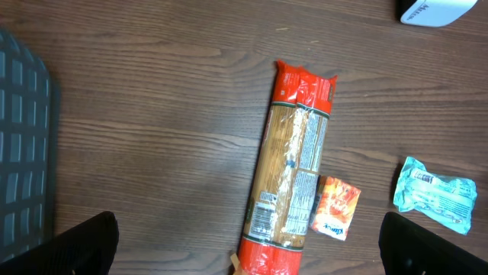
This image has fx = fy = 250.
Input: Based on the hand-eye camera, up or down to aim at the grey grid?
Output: up
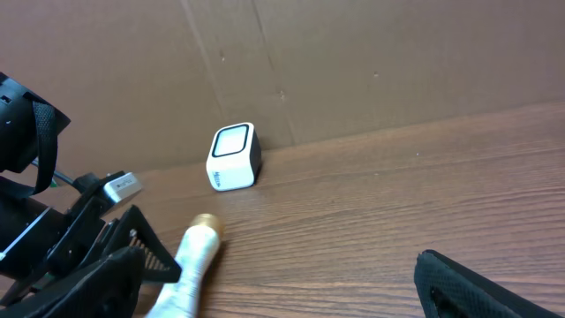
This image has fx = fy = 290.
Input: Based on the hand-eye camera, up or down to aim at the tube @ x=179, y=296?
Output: down
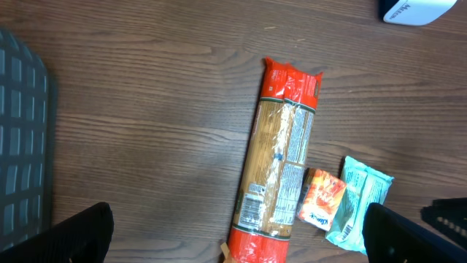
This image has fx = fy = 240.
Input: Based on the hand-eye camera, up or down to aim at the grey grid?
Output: up
